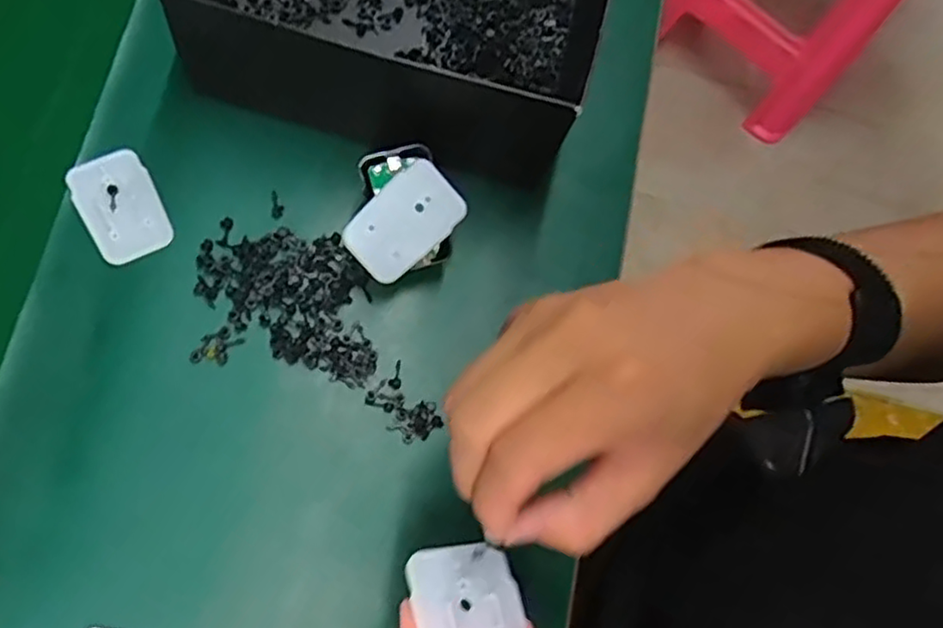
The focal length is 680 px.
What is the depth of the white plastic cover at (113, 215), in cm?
40.4
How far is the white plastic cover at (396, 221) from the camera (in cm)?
39.4
